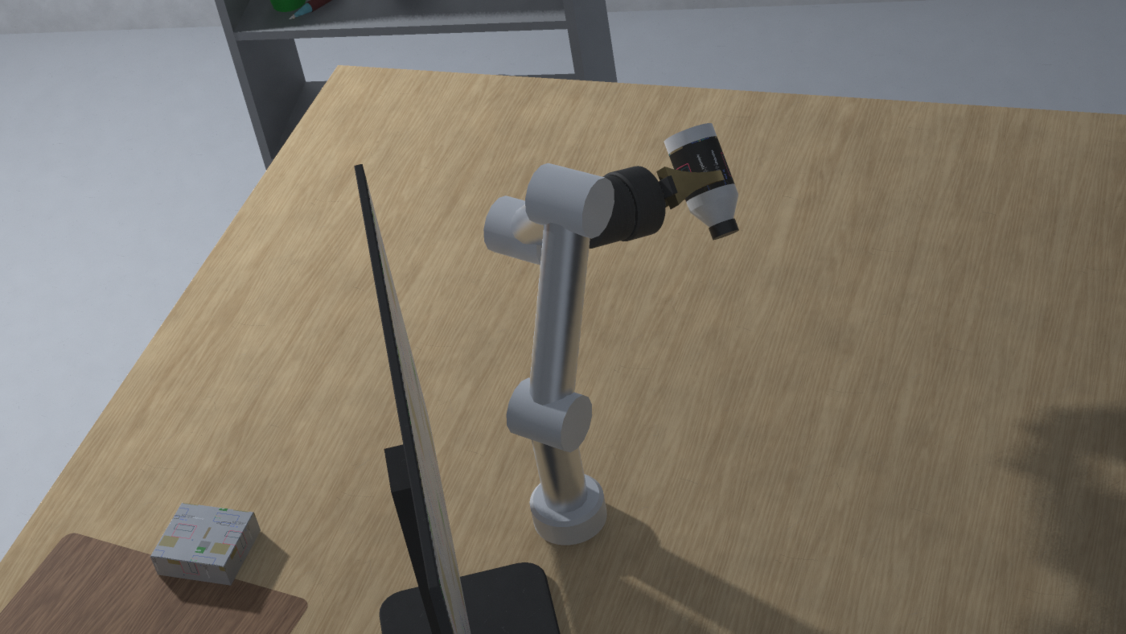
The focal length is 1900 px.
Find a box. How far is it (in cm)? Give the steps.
Pixel: (206, 543)
Edges: (161, 536), (249, 549)
Size in the image = √((249 − 161)² + (549 − 536)²) = 89 px
Physical size ≈ 9.3 cm
Distance = focal length × physical size / size in the image = 1900 × 9.3 / 89 = 198.5 cm
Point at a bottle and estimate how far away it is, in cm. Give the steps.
Pixel: (706, 158)
Edges: (687, 129), (726, 236)
Size in the image = √((726 − 687)² + (236 − 129)²) = 114 px
Physical size ≈ 12.0 cm
Distance = focal length × physical size / size in the image = 1900 × 12.0 / 114 = 200.0 cm
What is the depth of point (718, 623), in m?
1.828
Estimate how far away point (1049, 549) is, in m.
1.839
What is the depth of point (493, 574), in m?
1.902
